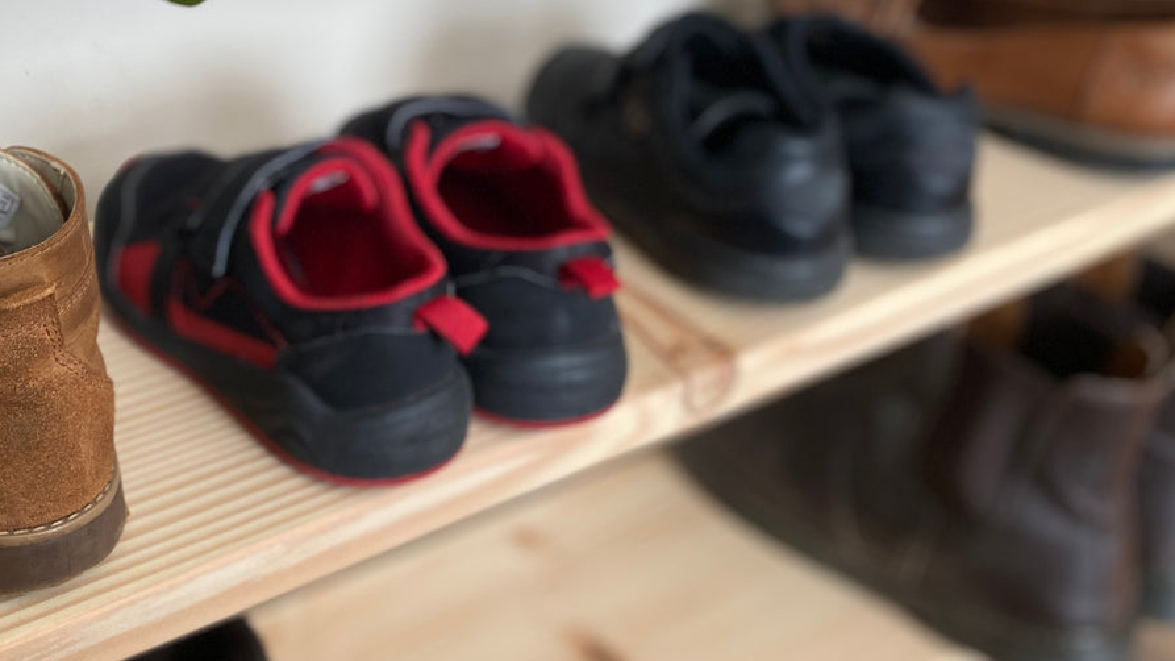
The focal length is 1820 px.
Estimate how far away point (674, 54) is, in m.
0.656
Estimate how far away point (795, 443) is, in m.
0.814
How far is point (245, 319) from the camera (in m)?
0.540
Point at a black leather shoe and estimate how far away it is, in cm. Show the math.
Location: (708, 158)
Edge pixels: (559, 52), (845, 265)
Size in the image = √((845 - 559)² + (265 - 52)²) = 357 px
Real size ≈ 12.5 cm
Depth = focal length · real size / size in the image = 1820 · 12.5 / 357 = 63.7 cm
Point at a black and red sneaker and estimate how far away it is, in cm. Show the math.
Location: (295, 299)
Edge pixels: (120, 170), (466, 432)
Size in the image = √((466 - 120)² + (432 - 170)²) = 434 px
Real size ≈ 13.0 cm
Depth = focal length · real size / size in the image = 1820 · 13.0 / 434 = 54.5 cm
